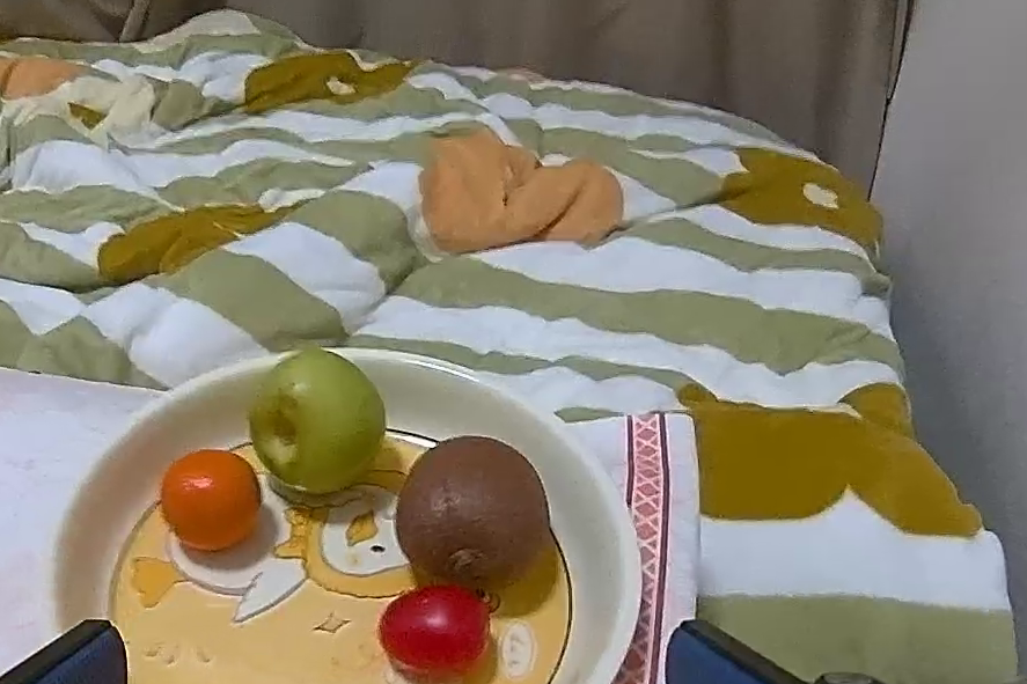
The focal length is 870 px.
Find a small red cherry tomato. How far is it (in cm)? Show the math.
Location: (432, 630)
Edge pixels: (378, 631), (488, 631)
Size in pixels = 488 - 378 = 110 px
True size ≈ 3.5 cm
Distance = focal length * true size / size in pixels = 870 * 3.5 / 110 = 27.7 cm
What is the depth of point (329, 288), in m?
0.738
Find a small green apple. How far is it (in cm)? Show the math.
Location: (316, 416)
Edge pixels: (286, 485), (349, 360)
Size in pixels = sqrt((349 - 286)^2 + (485 - 360)^2) = 140 px
True size ≈ 5.1 cm
Distance = focal length * true size / size in pixels = 870 * 5.1 / 140 = 31.7 cm
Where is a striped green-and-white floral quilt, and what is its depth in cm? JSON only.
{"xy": [7, 185], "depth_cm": 97.2}
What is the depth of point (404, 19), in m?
1.336
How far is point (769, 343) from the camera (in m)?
0.703
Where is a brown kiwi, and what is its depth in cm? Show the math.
Location: (470, 504)
Edge pixels: (395, 519), (548, 506)
Size in pixels = sqrt((548 - 395)^2 + (519 - 506)^2) = 154 px
True size ≈ 5.1 cm
Distance = focal length * true size / size in pixels = 870 * 5.1 / 154 = 28.8 cm
